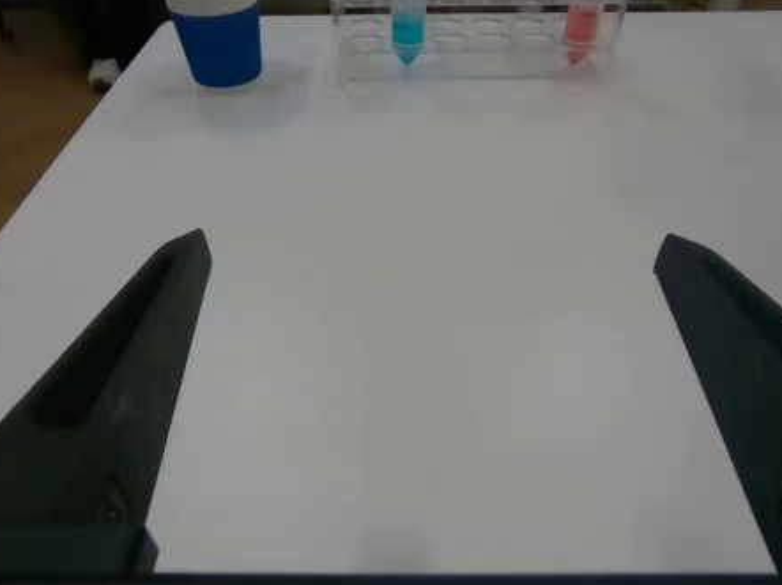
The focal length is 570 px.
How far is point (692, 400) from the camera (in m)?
0.263
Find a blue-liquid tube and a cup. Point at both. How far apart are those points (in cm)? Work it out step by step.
Blue-liquid tube: pixel (404, 30), depth ≈ 46.9 cm
Cup: pixel (214, 27), depth ≈ 43.5 cm
Offset across the image ≈ 14.6 cm
Depth offset = 46.9 - 43.5 = 3.4 cm
Distance = sqrt(offset across the image^2 + depth offset^2) = sqrt(14.6^2 + 3.4^2) = 15.0 cm
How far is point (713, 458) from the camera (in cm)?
24.3
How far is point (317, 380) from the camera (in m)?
0.272
